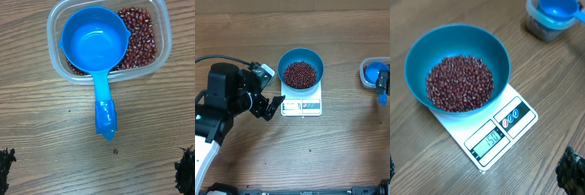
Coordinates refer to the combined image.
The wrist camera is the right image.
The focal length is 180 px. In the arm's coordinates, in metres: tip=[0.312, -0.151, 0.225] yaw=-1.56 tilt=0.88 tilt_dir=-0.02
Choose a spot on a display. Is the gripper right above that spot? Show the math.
Display: at (492, 141)
Where the gripper would land: (472, 171)
Gap right in the picture ≈ 0.034 m
Gap up in the picture ≈ 0.051 m
Picture right, in the arm's axes = (cos(yaw), sin(yaw)) = (cos(-1.56), sin(-1.56)) = (0.011, -1.000)
Picture up, in the arm's axes = (-sin(yaw), cos(yaw)) = (1.000, 0.011)
Move = gap right · picture right + gap up · picture up = 0.034 · (0.011, -1.000) + 0.051 · (1.000, 0.011) = (0.051, -0.033) m
Goal = tip + move = (0.312, -0.151) + (0.051, -0.033) = (0.363, -0.184) m
Length of the move = √(0.051² + (-0.033)²) = 0.061 m
Lined up (within 0.02 m)? 0.061 ≥ 0.02, so no
